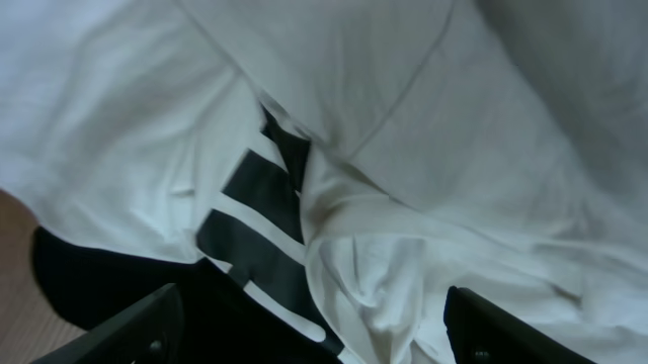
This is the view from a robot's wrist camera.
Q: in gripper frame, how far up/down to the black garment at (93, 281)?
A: 1.7 inches down
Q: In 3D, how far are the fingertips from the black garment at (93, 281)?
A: about 5.2 inches
